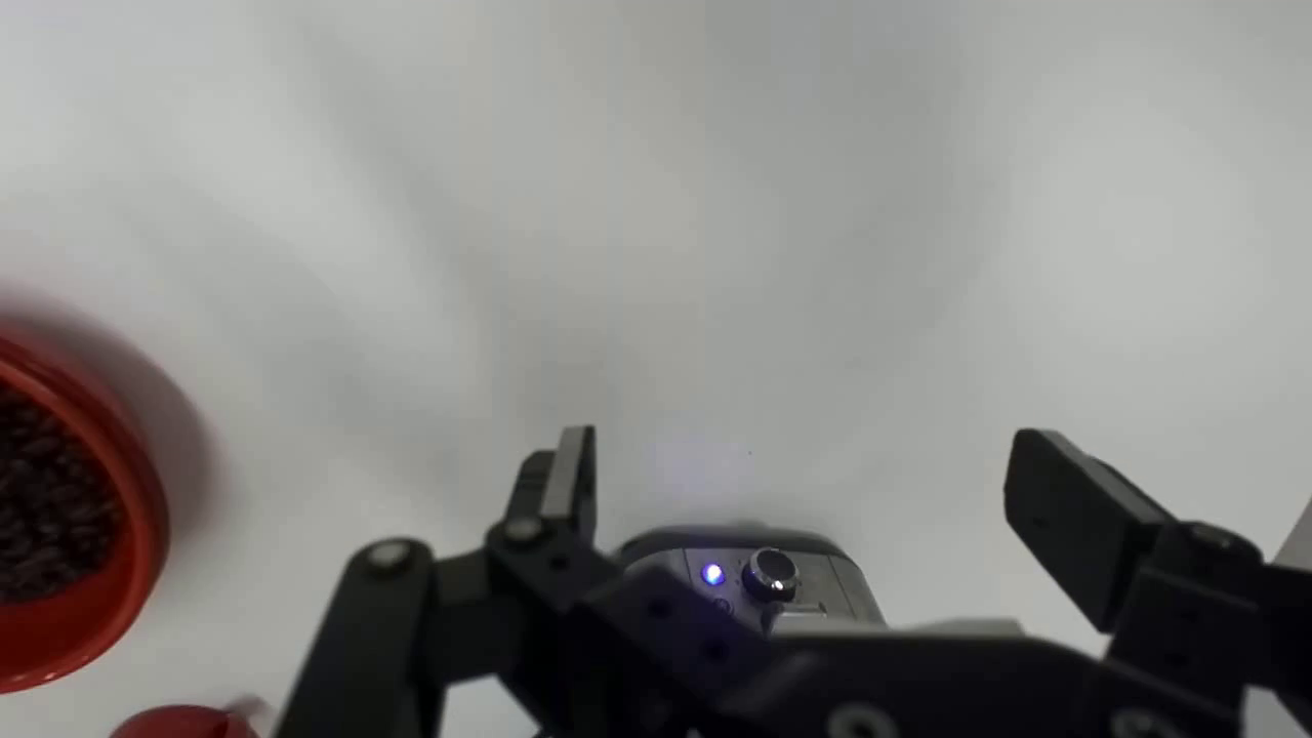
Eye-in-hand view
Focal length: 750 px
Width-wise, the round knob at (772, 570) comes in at 2.7 centimetres.
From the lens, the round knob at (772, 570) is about 38.0 centimetres away.
